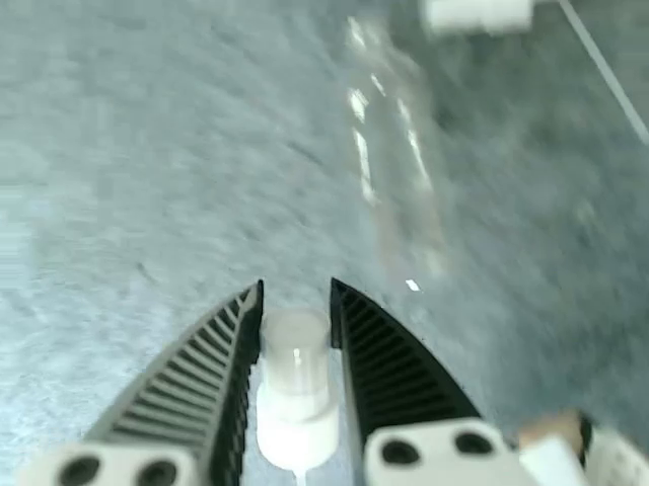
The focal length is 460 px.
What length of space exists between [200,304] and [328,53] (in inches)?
5.62

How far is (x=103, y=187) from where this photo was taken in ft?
0.776

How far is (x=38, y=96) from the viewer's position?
0.230 meters

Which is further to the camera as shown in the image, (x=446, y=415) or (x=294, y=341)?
(x=294, y=341)

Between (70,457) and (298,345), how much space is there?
0.189 ft

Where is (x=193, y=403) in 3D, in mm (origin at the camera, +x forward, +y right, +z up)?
(88, -25, -30)

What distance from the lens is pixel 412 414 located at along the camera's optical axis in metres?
0.085

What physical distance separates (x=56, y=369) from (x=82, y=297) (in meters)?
0.053

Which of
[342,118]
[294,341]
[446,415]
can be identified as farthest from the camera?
[342,118]

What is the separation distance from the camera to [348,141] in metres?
0.214

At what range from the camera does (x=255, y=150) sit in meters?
0.220

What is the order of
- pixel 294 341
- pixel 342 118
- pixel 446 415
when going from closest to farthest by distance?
1. pixel 446 415
2. pixel 294 341
3. pixel 342 118

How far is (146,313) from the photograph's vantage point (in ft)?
0.830

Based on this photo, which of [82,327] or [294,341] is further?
[82,327]

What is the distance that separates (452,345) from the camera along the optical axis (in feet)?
0.767

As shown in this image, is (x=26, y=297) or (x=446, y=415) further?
(x=26, y=297)

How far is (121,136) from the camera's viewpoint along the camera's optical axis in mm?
229

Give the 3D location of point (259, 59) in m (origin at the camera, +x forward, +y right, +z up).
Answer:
(0.212, -0.030, 0.086)

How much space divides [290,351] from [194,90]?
15.4 centimetres

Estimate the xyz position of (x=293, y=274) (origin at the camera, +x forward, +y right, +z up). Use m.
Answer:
(0.234, -0.016, -0.015)

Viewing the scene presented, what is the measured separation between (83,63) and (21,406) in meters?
0.211

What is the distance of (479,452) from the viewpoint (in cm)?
7.7

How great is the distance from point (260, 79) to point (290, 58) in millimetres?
17
